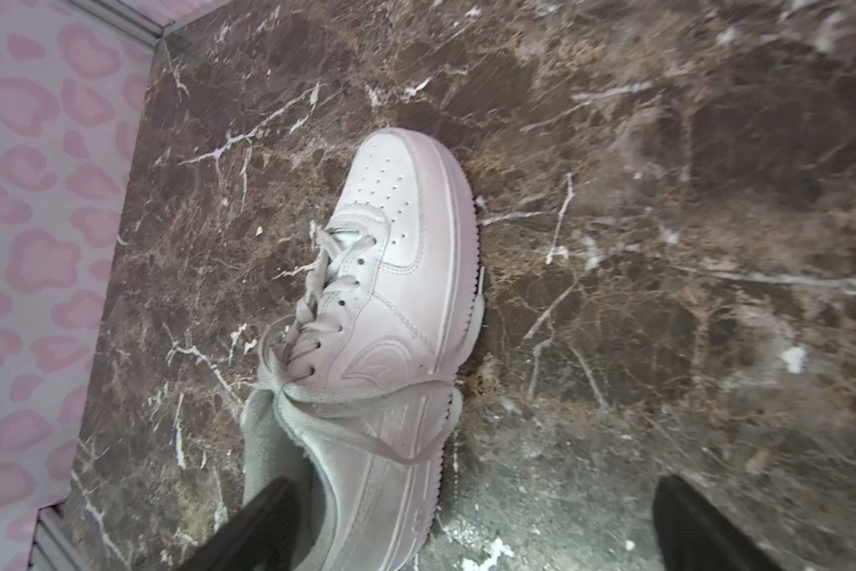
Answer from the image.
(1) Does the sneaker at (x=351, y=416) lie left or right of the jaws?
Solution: left
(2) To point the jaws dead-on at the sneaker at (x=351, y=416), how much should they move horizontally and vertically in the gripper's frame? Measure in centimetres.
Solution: left 6.1 and down 6.3
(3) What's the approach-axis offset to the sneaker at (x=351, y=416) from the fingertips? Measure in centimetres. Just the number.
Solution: 8.8
